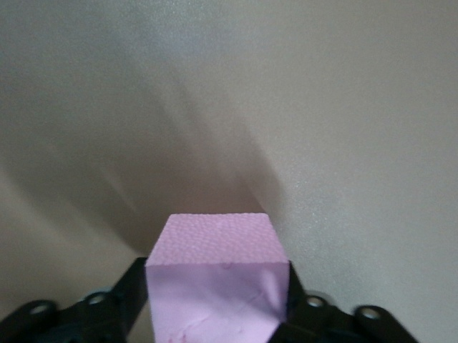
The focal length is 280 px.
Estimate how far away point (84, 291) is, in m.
0.178
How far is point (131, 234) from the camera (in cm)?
17.1
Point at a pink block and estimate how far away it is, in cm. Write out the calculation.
Location: (218, 267)
Edges: (147, 278), (288, 278)
Size in pixels = 288 - 147 = 141 px
Physical size ≈ 5.8 cm
Distance = focal length × physical size / size in pixels = 280 × 5.8 / 141 = 11.5 cm
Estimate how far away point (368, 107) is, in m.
0.158
